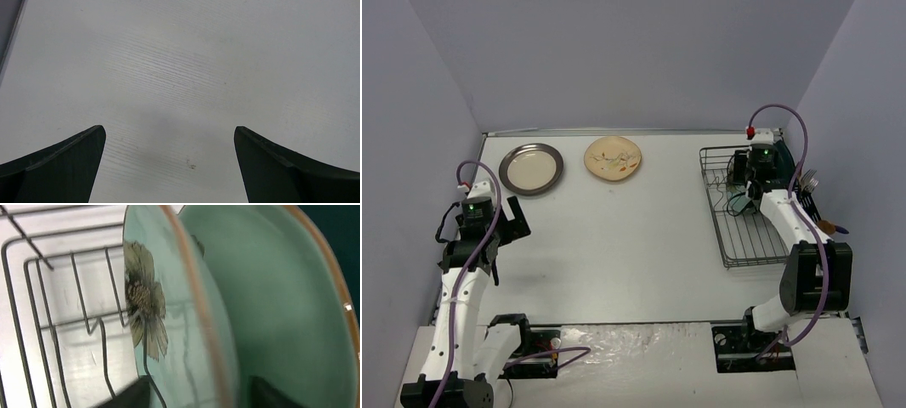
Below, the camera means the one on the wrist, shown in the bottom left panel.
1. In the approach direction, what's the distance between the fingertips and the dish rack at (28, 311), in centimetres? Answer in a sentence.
Along the gripper's pointing direction, the dish rack at (28, 311) lies ahead of the fingertips by 11.5 centimeters.
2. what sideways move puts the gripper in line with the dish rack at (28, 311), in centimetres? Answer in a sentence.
The left-right offset of the dish rack at (28, 311) with respect to the end effector is 15.7 centimeters to the left.
